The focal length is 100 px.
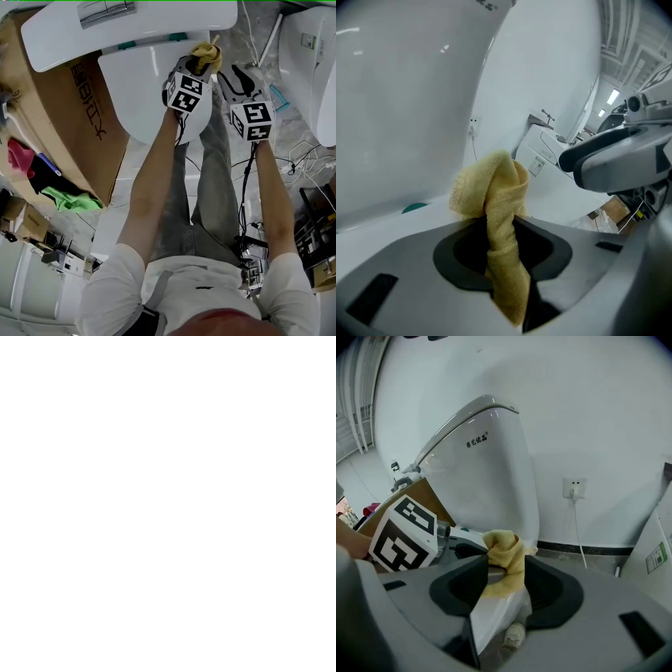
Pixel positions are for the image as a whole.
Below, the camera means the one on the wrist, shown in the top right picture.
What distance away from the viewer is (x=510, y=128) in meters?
0.533

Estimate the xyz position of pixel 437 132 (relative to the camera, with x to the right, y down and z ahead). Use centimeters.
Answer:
(-7.2, -4.0, 9.3)

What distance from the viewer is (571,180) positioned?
435 millimetres

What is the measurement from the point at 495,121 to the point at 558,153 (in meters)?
0.343

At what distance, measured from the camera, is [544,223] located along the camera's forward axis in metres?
0.073

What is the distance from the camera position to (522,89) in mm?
411

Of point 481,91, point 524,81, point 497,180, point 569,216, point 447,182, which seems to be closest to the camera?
point 497,180

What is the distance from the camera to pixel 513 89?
0.379 metres

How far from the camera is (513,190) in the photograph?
91 mm

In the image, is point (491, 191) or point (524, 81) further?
point (524, 81)

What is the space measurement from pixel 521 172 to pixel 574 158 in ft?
0.205

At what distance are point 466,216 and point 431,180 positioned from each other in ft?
0.279

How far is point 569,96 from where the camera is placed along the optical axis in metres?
0.793

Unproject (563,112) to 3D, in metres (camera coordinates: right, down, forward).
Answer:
(0.644, -0.605, 0.901)

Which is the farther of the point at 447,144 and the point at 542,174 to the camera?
the point at 542,174

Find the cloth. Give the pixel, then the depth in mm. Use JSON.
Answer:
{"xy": [495, 197], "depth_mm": 85}

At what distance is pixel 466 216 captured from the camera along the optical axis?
8.1 cm

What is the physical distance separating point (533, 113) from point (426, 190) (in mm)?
687
